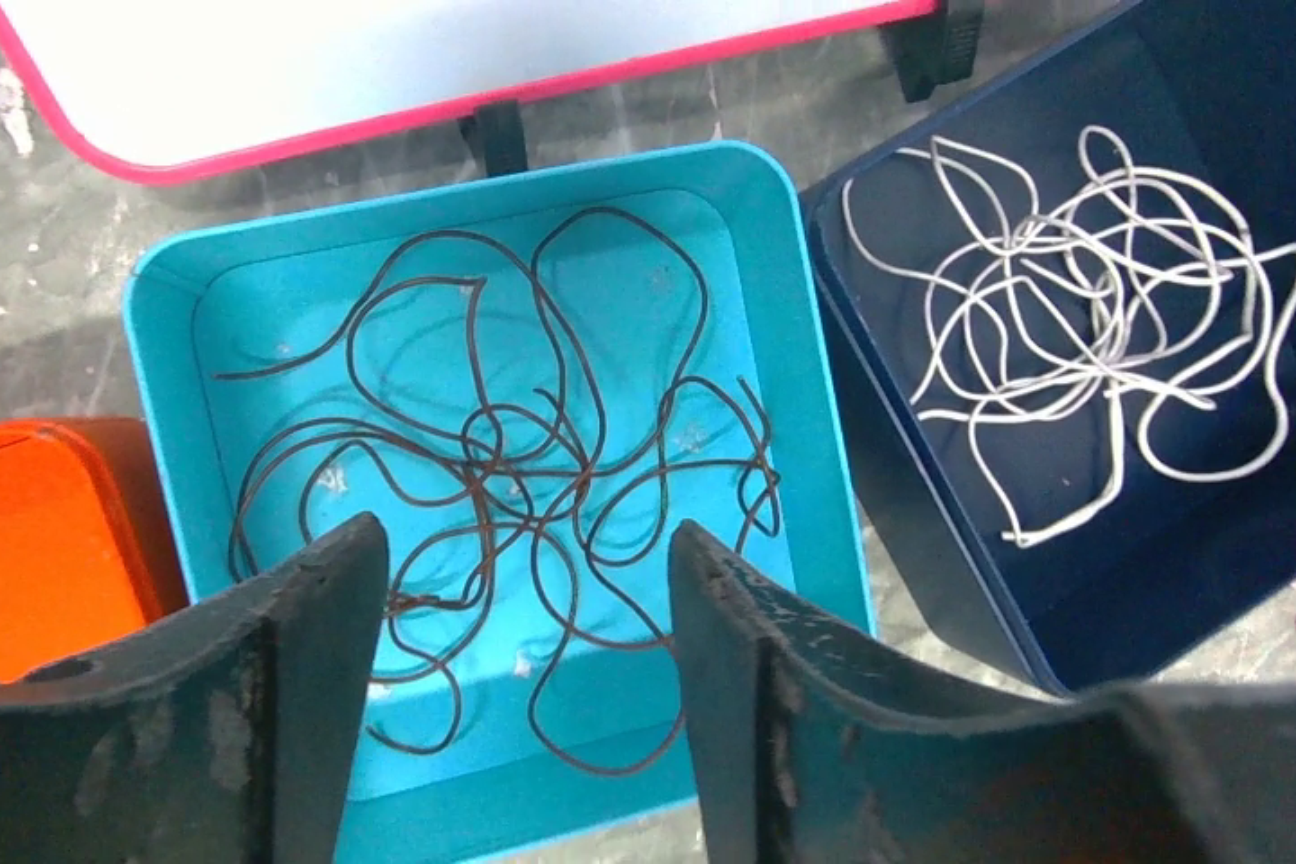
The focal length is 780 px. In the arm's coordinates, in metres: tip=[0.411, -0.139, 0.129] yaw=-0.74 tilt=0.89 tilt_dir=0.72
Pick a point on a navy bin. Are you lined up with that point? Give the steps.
Navy bin: pixel (1192, 72)
Spot straight below the gripper: (493, 487)
Offset right in the image ~ 0.246 m
Offset up in the image ~ 0.150 m
Image right, in the arm's axes = (cos(yaw), sin(yaw)) = (cos(-0.74), sin(-0.74)) = (0.738, -0.674)
Image up, in the arm's axes = (-sin(yaw), cos(yaw)) = (0.674, 0.738)
Move = offset right * image right + offset up * image up = 0.246 * (0.738, -0.674) + 0.150 * (0.674, 0.738) = (0.283, -0.055) m
New position = tip + move = (0.411, -0.139) + (0.283, -0.055) = (0.694, -0.194) m
Distance to move = sqrt(0.283**2 + (-0.055)**2) = 0.288 m
Lined up (within 0.02 m)? 0.288 >= 0.02, so no
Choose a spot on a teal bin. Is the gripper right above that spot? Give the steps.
Teal bin: pixel (243, 288)
Spot straight below the gripper: (493, 487)
Offset right in the image ~ -0.081 m
Offset up in the image ~ 0.063 m
Image right, in the arm's axes = (cos(yaw), sin(yaw)) = (cos(-0.74), sin(-0.74)) = (0.738, -0.674)
Image up, in the arm's axes = (-sin(yaw), cos(yaw)) = (0.674, 0.738)
Move = offset right * image right + offset up * image up = -0.081 * (0.738, -0.674) + 0.063 * (0.674, 0.738) = (-0.017, 0.101) m
New position = tip + move = (0.411, -0.139) + (-0.017, 0.101) = (0.394, -0.038) m
Distance to move = sqrt((-0.017)**2 + 0.101**2) = 0.102 m
Lined up (within 0.02 m)? 0.102 >= 0.02, so no
